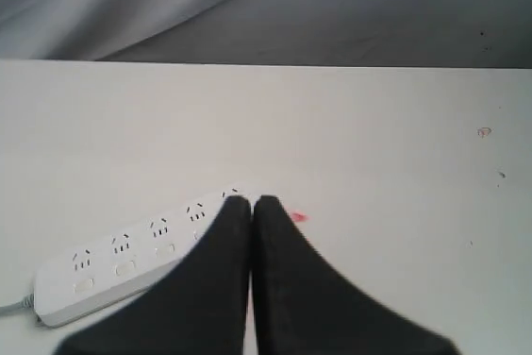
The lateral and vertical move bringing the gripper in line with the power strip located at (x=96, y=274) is 149 millimetres left and 235 millimetres down.
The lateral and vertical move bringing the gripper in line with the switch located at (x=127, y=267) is 117 millimetres left and 228 millimetres down.
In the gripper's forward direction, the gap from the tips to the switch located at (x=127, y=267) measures 292 millimetres.
